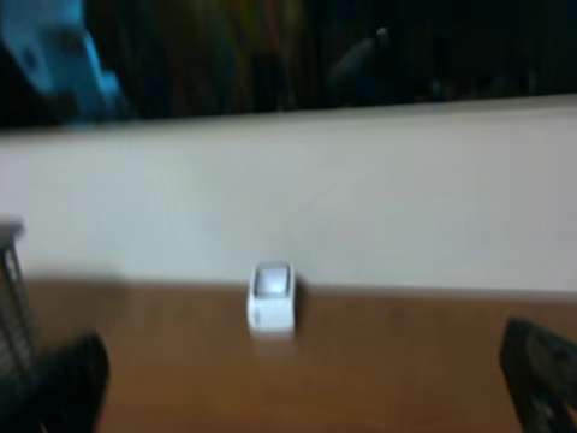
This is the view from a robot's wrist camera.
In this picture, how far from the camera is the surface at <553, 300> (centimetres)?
75.3cm
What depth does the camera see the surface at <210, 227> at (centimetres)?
87.1cm
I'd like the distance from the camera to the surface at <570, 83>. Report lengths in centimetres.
62.5cm
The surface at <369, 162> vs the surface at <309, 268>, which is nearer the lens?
the surface at <369, 162>
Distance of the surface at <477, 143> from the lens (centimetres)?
67.6cm
